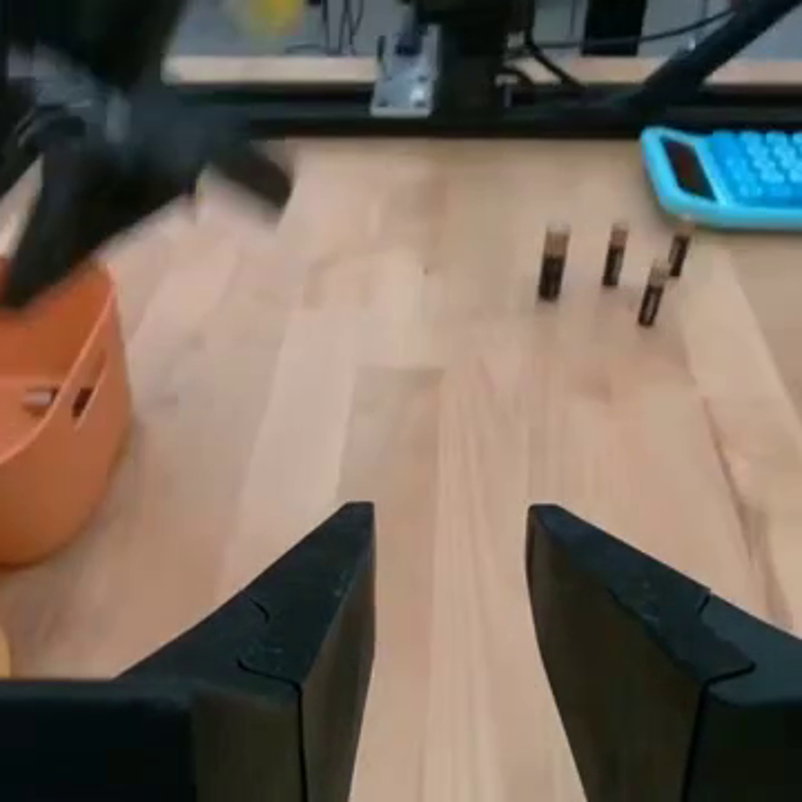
1. Output the position of the small battery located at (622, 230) minus the position of the fingertips, along camera axes x right, y down, z forward, in centimeters.
12.9, -13.0, 33.7
